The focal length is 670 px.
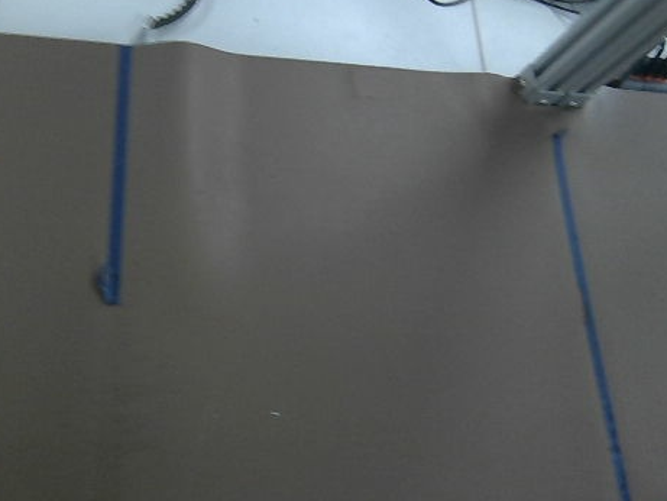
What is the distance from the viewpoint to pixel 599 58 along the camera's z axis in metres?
0.581

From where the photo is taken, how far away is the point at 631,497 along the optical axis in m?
0.547

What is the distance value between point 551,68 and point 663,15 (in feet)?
0.332

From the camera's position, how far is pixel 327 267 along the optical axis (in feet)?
1.723

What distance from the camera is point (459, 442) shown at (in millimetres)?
514

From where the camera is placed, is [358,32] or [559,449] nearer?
[559,449]

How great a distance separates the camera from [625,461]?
55.5 centimetres

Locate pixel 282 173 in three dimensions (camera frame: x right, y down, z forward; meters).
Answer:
(-0.041, -0.062, 0.538)

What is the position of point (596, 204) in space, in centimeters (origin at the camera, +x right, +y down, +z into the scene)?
(23.8, -4.2, 62.9)

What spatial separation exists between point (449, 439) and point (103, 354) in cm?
26.1

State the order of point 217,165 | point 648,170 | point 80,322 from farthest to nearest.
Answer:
point 648,170
point 217,165
point 80,322

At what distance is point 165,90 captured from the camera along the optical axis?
20.77 inches

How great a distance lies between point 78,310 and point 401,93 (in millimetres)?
331

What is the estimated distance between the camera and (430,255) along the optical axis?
0.558 m

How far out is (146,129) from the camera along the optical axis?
0.513 m

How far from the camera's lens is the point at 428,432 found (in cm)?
50.9

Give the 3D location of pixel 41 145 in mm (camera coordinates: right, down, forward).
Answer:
(-217, -78, 482)

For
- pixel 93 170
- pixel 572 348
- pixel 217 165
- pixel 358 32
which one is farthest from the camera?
pixel 358 32

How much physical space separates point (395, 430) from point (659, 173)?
37.4 cm

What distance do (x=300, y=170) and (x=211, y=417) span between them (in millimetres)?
207

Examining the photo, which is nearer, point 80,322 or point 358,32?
point 80,322

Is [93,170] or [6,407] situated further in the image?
[93,170]

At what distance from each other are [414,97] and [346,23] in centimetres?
19.0
